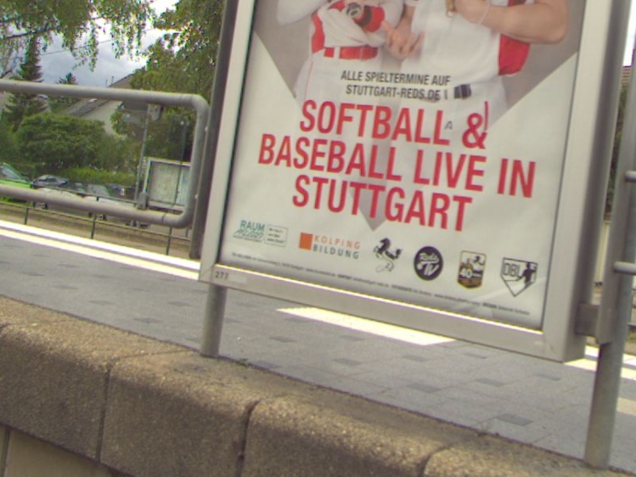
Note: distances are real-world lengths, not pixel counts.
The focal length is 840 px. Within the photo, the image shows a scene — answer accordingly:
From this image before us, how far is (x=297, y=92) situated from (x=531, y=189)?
2.84 feet

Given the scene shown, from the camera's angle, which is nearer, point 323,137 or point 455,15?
point 455,15

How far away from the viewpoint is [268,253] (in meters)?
2.77

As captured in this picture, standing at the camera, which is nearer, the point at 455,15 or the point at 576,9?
the point at 576,9

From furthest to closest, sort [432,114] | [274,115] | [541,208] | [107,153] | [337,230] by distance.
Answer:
1. [107,153]
2. [274,115]
3. [337,230]
4. [432,114]
5. [541,208]

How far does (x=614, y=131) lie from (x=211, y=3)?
16916 mm

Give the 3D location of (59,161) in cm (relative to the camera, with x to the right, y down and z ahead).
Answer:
(-1516, -446, 5116)

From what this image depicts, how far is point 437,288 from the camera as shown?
2402 mm

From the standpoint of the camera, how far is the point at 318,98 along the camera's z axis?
2.69 metres

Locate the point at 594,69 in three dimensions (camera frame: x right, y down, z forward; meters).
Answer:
(0.74, -0.44, 2.18)

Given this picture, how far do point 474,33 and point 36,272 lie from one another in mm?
3270

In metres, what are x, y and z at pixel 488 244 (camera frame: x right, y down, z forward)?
(0.49, 0.02, 2.35)

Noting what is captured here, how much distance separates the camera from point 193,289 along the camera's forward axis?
482cm

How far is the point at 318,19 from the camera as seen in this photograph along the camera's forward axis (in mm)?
2721

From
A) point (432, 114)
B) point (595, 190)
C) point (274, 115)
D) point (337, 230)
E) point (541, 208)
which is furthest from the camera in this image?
point (274, 115)

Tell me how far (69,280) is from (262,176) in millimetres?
2162

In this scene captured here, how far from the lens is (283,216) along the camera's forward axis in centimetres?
276

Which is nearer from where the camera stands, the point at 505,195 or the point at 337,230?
the point at 505,195

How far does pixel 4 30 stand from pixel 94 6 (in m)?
3.01

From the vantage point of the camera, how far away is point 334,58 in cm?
267

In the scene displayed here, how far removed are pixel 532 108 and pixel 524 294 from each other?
51cm

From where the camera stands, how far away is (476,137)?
94.0 inches

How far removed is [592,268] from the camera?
2196mm
